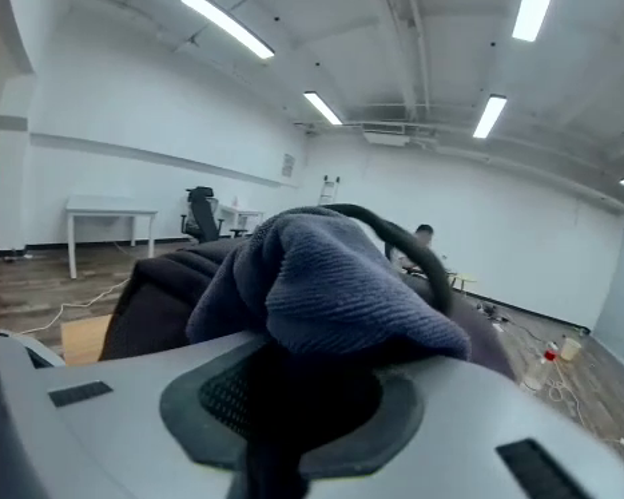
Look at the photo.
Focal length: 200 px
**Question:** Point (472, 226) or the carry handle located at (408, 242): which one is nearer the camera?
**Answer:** the carry handle located at (408, 242)

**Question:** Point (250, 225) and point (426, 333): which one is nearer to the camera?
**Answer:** point (426, 333)

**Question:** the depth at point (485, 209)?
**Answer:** around 3.34 m

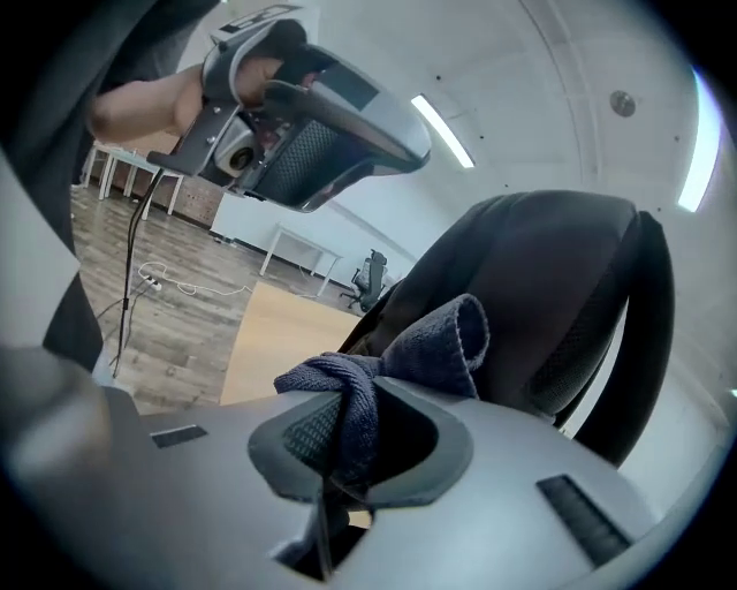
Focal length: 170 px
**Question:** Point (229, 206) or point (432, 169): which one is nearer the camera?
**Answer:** point (229, 206)

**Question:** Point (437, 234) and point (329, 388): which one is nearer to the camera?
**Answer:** point (329, 388)

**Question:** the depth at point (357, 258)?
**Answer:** around 3.72 m

